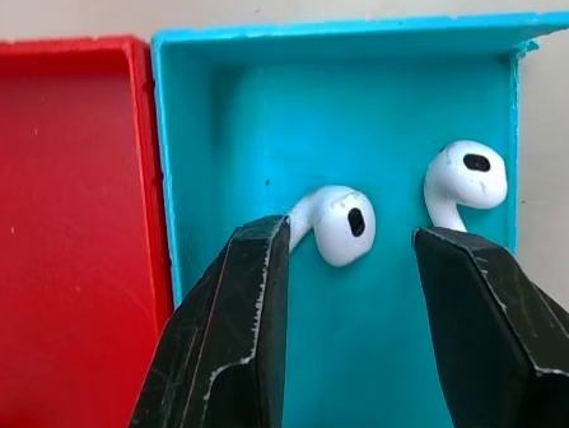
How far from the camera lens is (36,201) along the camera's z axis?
0.419 feet

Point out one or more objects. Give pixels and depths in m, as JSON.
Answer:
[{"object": "teal tray", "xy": [337, 66], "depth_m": 0.115}, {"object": "red tray", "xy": [31, 181], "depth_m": 0.127}]

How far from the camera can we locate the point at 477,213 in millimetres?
114

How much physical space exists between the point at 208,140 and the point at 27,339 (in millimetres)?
73

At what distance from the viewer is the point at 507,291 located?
0.222ft

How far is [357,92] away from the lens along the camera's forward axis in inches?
4.52

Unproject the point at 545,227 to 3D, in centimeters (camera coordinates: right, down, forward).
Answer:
(6.2, 0.3, 11.4)

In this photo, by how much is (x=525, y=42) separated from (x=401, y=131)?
32mm

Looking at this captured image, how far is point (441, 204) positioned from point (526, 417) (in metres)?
0.058

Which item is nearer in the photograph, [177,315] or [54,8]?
[177,315]

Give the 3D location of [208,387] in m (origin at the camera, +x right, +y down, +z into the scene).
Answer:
(-0.009, 0.020, 0.058)

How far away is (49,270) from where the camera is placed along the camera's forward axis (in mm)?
131

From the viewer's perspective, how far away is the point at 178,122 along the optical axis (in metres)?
0.098

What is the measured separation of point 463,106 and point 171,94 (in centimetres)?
6.5

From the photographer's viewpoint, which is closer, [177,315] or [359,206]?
[177,315]

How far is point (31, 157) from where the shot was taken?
0.411ft

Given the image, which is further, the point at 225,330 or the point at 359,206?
the point at 359,206

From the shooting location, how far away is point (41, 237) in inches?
5.10
